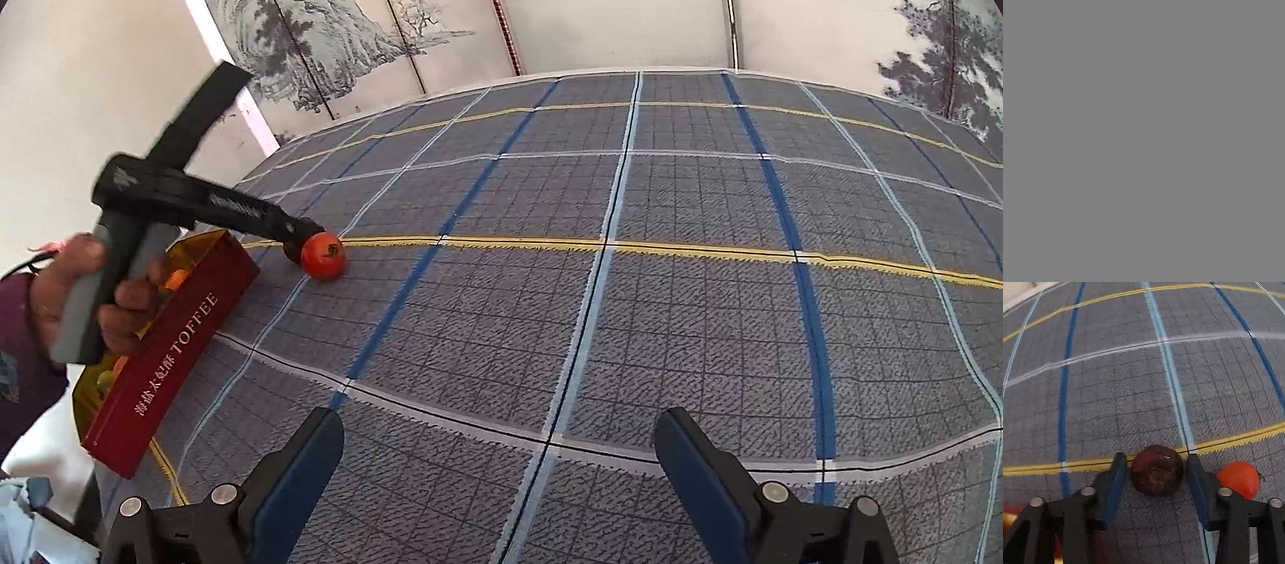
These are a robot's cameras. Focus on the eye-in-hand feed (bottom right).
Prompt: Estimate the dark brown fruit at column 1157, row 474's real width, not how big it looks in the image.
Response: Around 3.3 centimetres.

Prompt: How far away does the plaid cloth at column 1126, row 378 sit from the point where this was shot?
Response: Around 14.8 centimetres.

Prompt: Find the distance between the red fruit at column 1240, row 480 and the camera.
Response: Around 9.2 centimetres.

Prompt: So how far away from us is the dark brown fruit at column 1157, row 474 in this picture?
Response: Around 10.0 centimetres.

